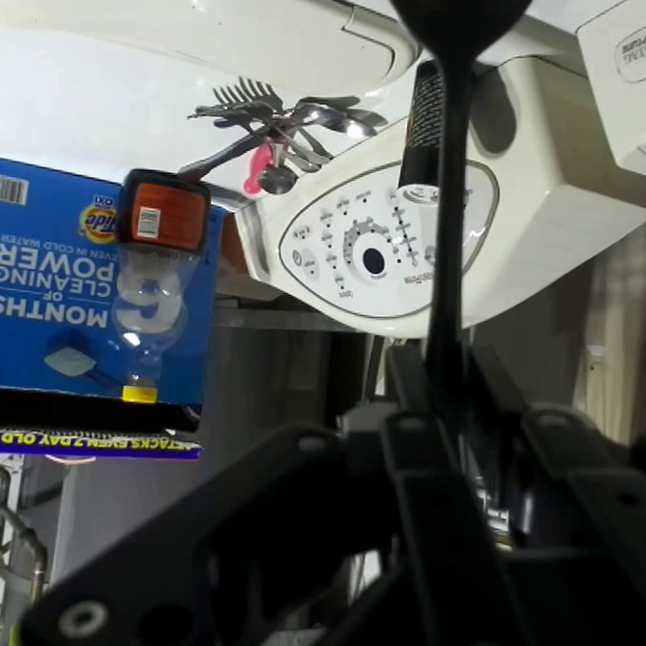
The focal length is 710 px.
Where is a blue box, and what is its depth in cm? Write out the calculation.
Position in the image: (33, 357)
Edges: (59, 454), (86, 178)
Apparent size = sqrt((86 - 59)**2 + (454 - 178)**2) = 277 px
Physical size ~ 31.1 cm
Distance = focal length * physical size / apparent size = 710 * 31.1 / 277 = 79.7 cm
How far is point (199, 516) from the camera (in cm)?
9.9
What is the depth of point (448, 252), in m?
0.164
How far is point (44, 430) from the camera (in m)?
0.756
